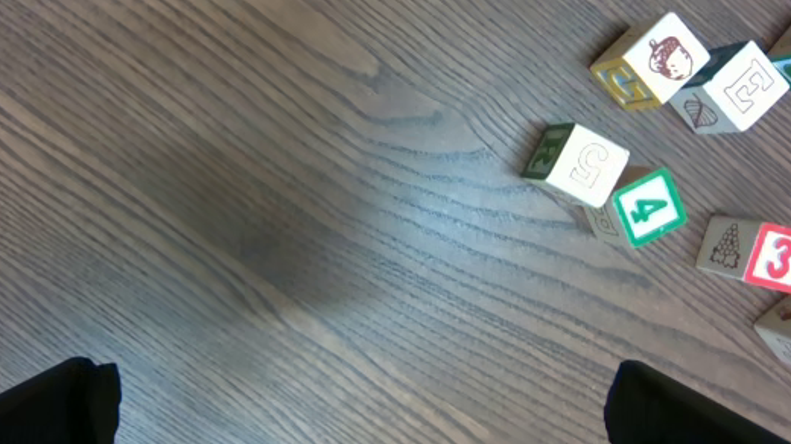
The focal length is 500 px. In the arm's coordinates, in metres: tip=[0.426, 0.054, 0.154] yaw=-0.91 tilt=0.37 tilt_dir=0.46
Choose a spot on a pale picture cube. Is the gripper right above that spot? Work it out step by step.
Pale picture cube: at (740, 85)
Spot straight below the gripper: (317, 252)
Gap right in the image ≈ 0.193 m
Gap up in the image ≈ 0.083 m
Image right, in the arm's axes = (cos(yaw), sin(yaw)) = (cos(-0.91), sin(-0.91)) = (0.614, -0.790)
Image up, in the arm's axes = (-sin(yaw), cos(yaw)) = (0.790, 0.614)
Move = gap right × image right + gap up × image up = 0.193 × (0.614, -0.790) + 0.083 × (0.790, 0.614) = (0.184, -0.102) m
Target = tip + move = (0.426, 0.054) + (0.184, -0.102) = (0.610, -0.048) m
Length of the move = √(0.184² + (-0.102)²) = 0.210 m
Lined up (within 0.02 m)? 0.210 ≥ 0.02, so no
